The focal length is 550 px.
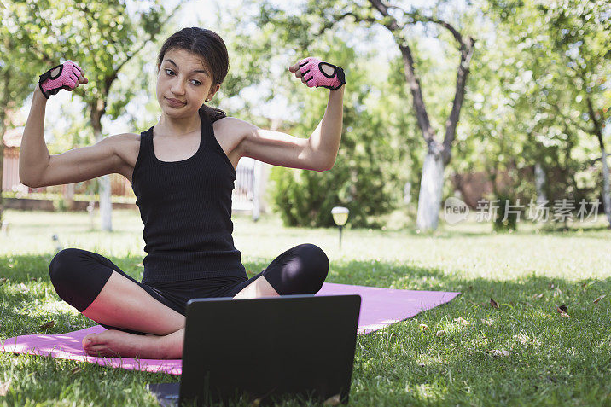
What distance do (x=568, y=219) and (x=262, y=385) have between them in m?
12.7

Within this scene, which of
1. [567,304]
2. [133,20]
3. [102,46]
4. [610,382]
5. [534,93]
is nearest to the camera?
[610,382]

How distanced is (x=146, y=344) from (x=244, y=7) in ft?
34.7

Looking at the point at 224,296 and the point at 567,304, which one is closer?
the point at 224,296

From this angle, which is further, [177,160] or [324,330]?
[177,160]

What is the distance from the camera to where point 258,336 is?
64.5 inches

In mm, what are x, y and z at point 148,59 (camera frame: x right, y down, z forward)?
(-5102, -4670, 17719)

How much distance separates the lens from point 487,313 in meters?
3.34

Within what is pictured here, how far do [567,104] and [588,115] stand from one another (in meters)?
0.54

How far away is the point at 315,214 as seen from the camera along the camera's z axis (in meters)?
12.2

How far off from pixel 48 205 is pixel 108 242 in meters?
10.8

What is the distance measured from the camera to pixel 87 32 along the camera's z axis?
7842 mm

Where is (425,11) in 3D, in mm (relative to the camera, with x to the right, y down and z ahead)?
(2421, -3881, 11215)

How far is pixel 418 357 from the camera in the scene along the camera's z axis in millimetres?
2403

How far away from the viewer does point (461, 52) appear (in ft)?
36.9

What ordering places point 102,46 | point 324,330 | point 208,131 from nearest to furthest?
point 324,330
point 208,131
point 102,46

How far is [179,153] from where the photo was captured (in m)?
2.33

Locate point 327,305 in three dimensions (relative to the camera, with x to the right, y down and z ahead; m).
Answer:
(0.07, 0.31, 1.68)

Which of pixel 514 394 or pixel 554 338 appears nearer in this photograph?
pixel 514 394

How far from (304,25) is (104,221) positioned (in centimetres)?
540

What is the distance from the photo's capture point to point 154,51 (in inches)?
670

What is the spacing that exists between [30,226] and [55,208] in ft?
19.7

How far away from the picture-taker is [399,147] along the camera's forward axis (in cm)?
1461
